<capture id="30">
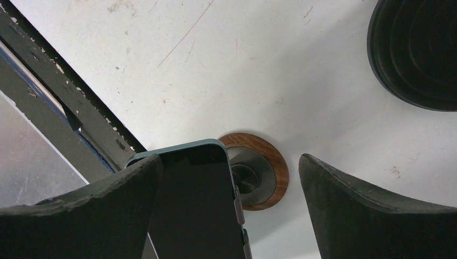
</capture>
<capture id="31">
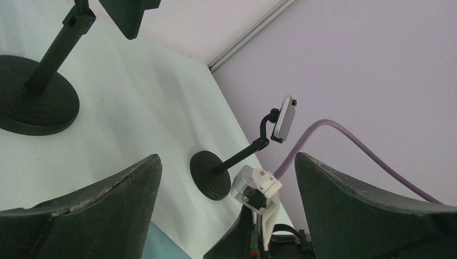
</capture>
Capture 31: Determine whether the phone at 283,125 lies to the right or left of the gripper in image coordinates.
right

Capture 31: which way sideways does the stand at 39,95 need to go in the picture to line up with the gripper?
right

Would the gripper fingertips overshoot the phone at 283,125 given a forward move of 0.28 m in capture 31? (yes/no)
Yes

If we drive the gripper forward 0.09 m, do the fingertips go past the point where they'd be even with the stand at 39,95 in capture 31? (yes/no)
No

